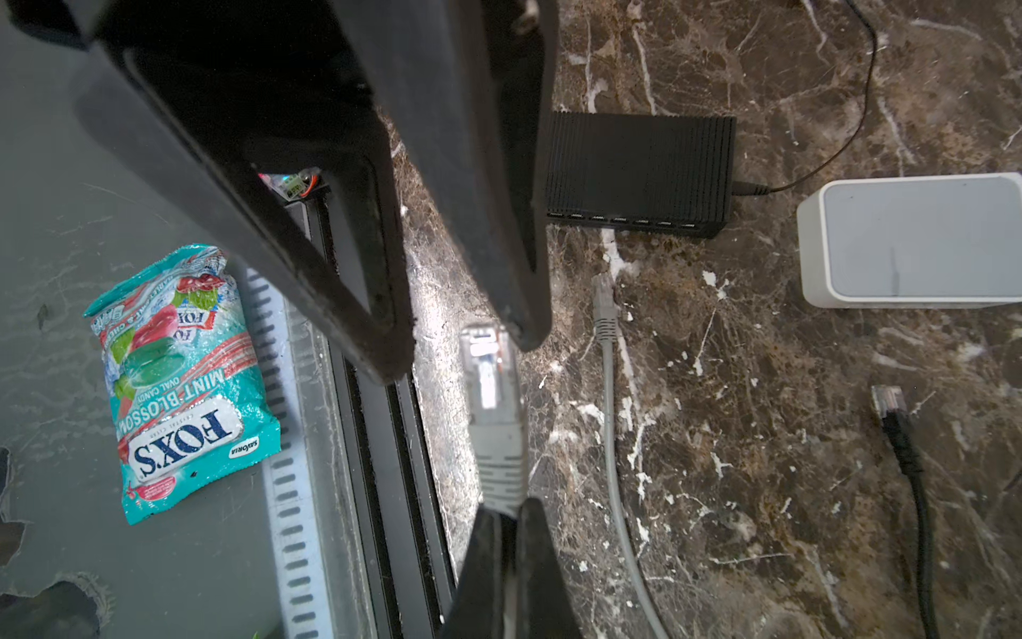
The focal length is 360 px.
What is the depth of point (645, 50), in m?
0.268
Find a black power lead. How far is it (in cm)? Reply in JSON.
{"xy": [740, 187], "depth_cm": 22.9}
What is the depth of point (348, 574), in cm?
24.9
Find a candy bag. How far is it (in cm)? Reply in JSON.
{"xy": [197, 424], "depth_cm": 25.2}
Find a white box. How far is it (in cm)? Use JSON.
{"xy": [903, 243], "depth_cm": 20.5}
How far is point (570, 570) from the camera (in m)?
0.230
